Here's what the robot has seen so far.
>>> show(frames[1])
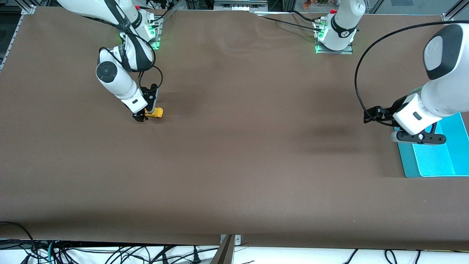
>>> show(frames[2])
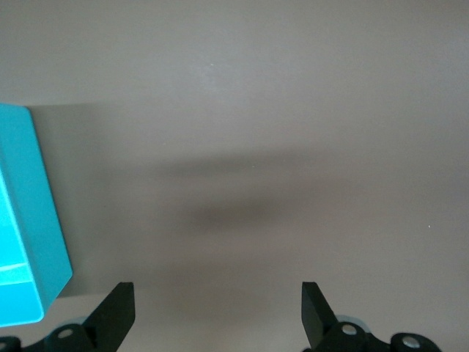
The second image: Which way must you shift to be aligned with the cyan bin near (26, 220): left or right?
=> left
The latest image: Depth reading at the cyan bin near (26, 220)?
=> approx. 40.3 cm
